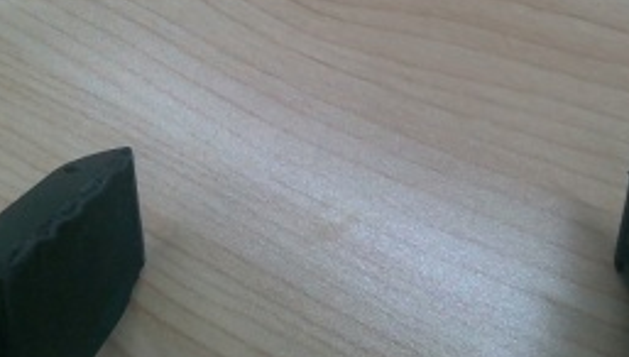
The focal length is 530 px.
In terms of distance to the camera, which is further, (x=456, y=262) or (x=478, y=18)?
(x=478, y=18)

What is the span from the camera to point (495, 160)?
0.11m

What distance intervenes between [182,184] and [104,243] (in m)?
0.03

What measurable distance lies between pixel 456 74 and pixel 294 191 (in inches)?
1.75

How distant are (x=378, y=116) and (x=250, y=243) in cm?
3.7

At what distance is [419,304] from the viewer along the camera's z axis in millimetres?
97

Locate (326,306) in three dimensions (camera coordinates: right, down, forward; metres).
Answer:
(0.002, 0.023, 0.097)

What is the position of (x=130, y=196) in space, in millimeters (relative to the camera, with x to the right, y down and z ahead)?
(-27, 3, 80)

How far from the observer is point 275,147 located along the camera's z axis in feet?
0.36

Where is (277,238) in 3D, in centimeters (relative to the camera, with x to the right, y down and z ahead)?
(-0.7, 1.1, 10.2)

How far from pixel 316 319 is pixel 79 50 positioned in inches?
3.17

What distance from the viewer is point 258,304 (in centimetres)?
9.8

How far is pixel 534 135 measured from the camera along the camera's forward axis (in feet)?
0.36

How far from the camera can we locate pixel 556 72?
0.12 meters

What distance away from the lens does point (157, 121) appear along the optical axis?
4.44 inches

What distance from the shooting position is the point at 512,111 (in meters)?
0.11

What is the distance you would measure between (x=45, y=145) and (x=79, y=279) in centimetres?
5.4

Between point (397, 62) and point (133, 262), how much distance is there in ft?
0.22

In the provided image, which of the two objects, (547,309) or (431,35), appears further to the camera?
(431,35)

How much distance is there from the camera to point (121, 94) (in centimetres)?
11.6
